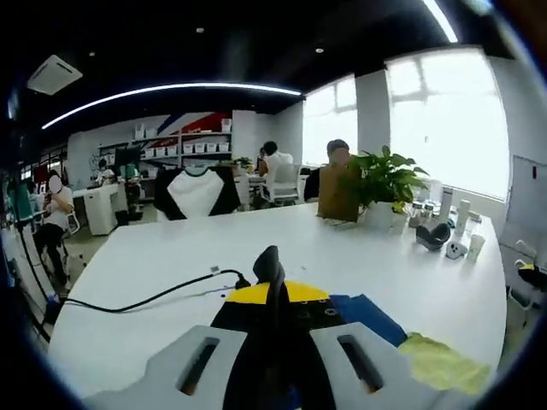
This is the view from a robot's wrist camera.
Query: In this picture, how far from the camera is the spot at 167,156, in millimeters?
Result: 4025 millimeters
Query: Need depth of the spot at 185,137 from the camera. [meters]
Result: 4.155 meters
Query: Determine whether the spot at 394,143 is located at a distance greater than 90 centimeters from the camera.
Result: yes
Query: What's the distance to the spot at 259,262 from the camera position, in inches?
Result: 5.4 inches
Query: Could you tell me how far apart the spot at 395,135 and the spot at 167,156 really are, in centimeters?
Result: 503.2 centimeters
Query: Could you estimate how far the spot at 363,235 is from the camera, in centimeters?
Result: 66.7 centimeters
